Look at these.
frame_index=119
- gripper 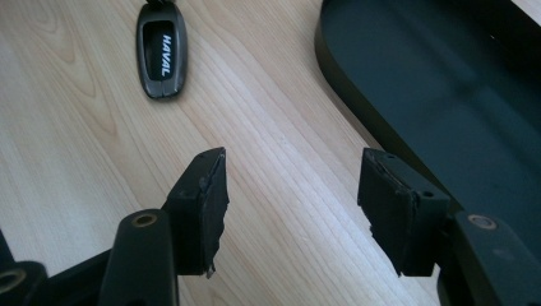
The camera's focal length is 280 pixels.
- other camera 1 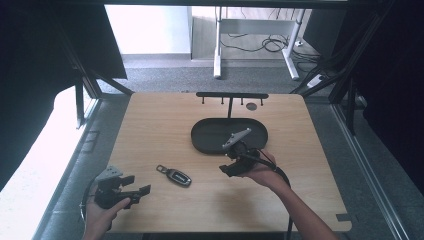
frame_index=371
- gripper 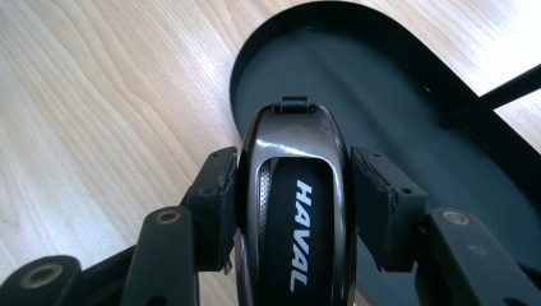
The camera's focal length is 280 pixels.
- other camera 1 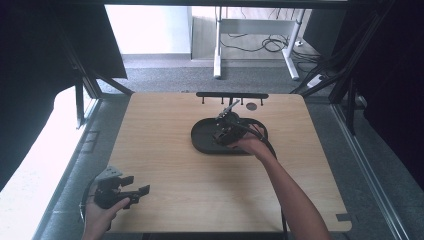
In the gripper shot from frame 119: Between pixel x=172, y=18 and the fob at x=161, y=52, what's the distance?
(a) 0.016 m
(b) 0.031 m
b
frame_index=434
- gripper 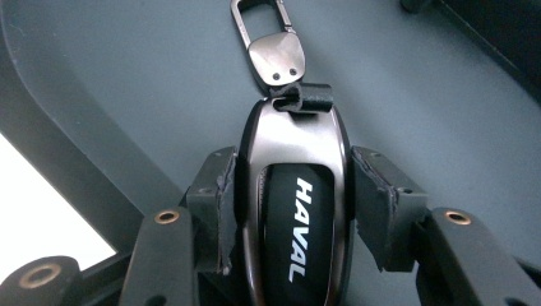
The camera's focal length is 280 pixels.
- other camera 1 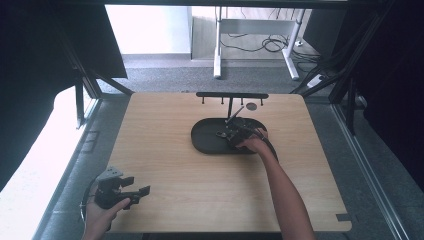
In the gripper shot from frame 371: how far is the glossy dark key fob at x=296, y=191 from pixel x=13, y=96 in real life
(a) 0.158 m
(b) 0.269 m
b
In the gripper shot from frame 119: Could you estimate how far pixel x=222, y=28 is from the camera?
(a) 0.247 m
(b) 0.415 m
a
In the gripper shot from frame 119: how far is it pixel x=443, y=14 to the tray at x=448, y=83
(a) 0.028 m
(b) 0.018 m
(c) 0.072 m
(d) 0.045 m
c
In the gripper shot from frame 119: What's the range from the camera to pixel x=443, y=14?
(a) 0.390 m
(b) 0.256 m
b
